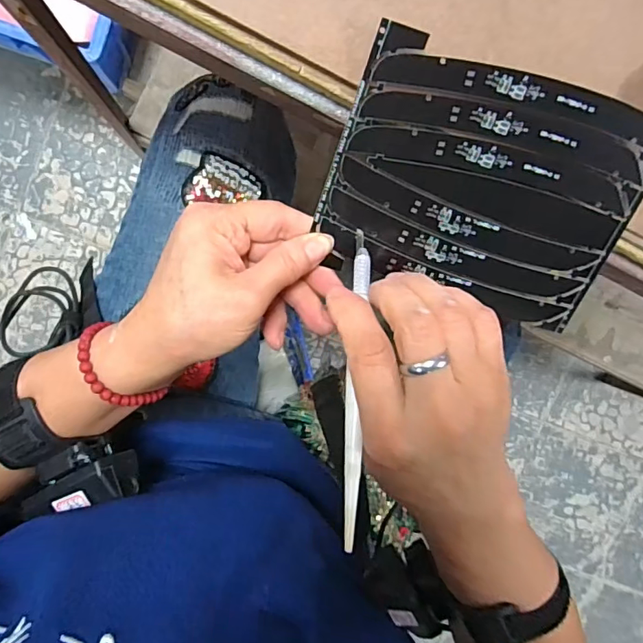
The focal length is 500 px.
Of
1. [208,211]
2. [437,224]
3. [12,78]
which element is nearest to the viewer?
[208,211]

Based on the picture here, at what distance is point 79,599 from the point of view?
195 millimetres

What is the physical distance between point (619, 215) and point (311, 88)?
174 mm

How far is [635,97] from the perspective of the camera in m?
0.268

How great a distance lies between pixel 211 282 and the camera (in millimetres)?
230

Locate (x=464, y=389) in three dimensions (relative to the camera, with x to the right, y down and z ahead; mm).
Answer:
(60, 29, 224)

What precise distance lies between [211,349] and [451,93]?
0.553 ft

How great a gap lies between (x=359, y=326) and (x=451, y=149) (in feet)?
0.338

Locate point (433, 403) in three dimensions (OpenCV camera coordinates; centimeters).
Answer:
(4.6, 3.4, 21.8)

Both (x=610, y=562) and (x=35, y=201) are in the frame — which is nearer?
(x=35, y=201)

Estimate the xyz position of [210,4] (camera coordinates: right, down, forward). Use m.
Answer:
(-0.051, -0.145, 0.216)

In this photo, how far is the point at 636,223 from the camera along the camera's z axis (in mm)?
282

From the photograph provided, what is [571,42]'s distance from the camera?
0.257 metres

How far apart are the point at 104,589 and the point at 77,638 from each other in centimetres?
2.2

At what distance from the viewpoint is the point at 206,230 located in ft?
0.771

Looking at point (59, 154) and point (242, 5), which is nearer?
point (242, 5)

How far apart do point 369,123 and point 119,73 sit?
2.196 ft

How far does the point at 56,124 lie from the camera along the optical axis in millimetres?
886

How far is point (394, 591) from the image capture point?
0.320 meters

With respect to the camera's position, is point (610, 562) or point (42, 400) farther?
point (610, 562)

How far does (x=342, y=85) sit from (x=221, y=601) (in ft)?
0.810

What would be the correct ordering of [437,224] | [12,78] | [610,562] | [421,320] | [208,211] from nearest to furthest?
[421,320], [208,211], [437,224], [12,78], [610,562]

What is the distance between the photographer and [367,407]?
22.2 centimetres
